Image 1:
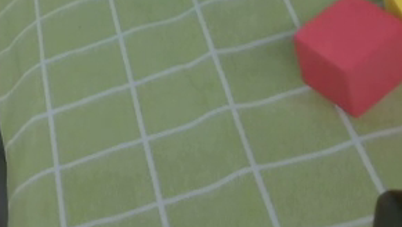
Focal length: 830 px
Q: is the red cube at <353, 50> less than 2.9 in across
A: yes
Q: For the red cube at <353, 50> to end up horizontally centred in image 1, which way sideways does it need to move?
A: left
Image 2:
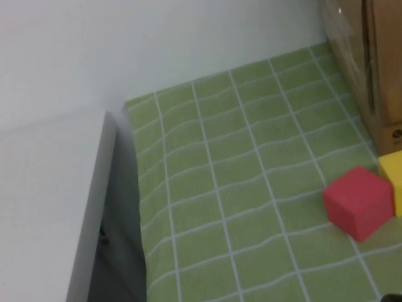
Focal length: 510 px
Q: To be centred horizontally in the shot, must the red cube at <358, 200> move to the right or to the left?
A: left
